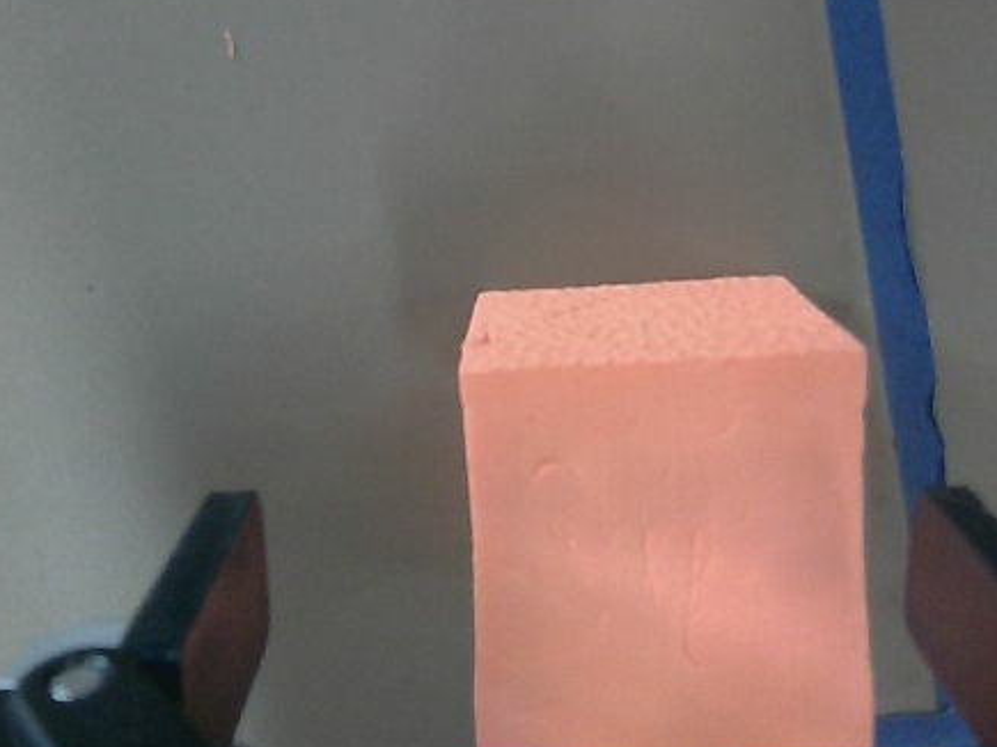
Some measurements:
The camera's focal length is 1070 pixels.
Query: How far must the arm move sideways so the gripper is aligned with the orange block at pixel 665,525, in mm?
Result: right: 12
